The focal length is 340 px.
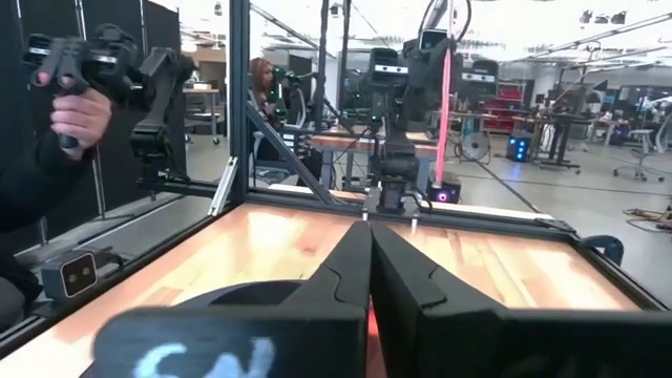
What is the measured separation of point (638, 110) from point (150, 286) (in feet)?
15.665

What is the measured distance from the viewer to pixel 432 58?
0.475 meters

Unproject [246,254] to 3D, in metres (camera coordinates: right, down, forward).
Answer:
(-0.142, 0.111, 0.546)

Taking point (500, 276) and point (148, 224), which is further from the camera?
point (148, 224)

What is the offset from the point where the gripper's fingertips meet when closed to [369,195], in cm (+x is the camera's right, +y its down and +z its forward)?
(6.8, 0.4, 66.9)

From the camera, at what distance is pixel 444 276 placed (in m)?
0.069

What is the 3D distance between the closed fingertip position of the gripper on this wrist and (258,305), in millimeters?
320

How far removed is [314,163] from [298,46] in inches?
91.94

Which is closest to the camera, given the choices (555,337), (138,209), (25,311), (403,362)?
(555,337)

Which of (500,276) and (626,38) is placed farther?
(626,38)

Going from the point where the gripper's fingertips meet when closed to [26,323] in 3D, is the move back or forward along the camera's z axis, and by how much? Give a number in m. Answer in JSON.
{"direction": "forward", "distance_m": 0.240}

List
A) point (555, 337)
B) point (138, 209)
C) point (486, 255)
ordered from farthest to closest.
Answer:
point (138, 209), point (486, 255), point (555, 337)

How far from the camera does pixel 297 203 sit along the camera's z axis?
748 mm

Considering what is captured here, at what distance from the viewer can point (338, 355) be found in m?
0.035

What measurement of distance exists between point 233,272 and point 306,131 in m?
1.306

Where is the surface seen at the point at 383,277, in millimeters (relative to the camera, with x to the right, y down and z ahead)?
(12, 22, 82)

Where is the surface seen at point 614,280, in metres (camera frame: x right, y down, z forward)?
(0.441, 0.150, 0.529)

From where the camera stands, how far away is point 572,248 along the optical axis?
0.649 m

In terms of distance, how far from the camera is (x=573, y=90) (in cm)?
357.6

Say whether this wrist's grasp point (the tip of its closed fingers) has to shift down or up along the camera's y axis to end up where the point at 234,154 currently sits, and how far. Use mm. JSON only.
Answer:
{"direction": "up", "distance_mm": 86}

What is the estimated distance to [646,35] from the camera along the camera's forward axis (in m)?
3.187

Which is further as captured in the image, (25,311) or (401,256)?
(25,311)

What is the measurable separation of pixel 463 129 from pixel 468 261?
3.419 meters

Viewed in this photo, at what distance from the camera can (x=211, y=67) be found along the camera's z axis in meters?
3.592

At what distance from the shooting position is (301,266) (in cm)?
52.7

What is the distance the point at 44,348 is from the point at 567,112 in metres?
4.450

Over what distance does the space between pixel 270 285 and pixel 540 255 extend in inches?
19.59
